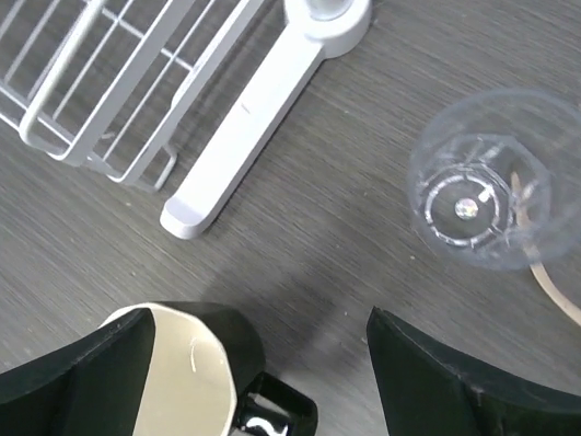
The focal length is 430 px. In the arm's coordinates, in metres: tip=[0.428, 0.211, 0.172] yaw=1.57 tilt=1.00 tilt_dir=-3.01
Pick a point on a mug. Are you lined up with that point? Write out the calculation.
Mug: at (175, 424)
Going straight down, the gripper lands at: (306, 316)
Error right in the image ≈ -0.065 m
Error up in the image ≈ -0.058 m
Image right, in the arm's axes = (cos(yaw), sin(yaw)) = (cos(1.57), sin(1.57)) = (0.001, 1.000)
Image up, in the arm's axes = (-sin(yaw), cos(yaw)) = (-1.000, 0.001)
Move = error right × image right + error up × image up = -0.065 × (0.001, 1.000) + (-0.058) × (-1.000, 0.001) = (0.058, -0.065) m
Target = tip + move = (0.428, 0.211) + (0.058, -0.065) = (0.486, 0.146) m
Length of the move = √(0.058² + (-0.065)²) = 0.087 m
Lined up (within 0.02 m)? 0.087 ≥ 0.02, so no
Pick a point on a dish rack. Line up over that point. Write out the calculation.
Dish rack: at (94, 81)
Going straight down, the gripper lands at: (306, 316)
Error right in the image ≈ -0.169 m
Error up in the image ≈ 0.190 m
Image right, in the arm's axes = (cos(yaw), sin(yaw)) = (cos(1.57), sin(1.57)) = (0.001, 1.000)
Image up, in the arm's axes = (-sin(yaw), cos(yaw)) = (-1.000, 0.001)
Move = error right × image right + error up × image up = -0.169 × (0.001, 1.000) + 0.190 × (-1.000, 0.001) = (-0.190, -0.169) m
Target = tip + move = (0.428, 0.211) + (-0.190, -0.169) = (0.238, 0.042) m
Length of the move = √((-0.190)² + (-0.169)²) = 0.254 m
Already lined up (within 0.02 m)? 0.254 ≥ 0.02, so no
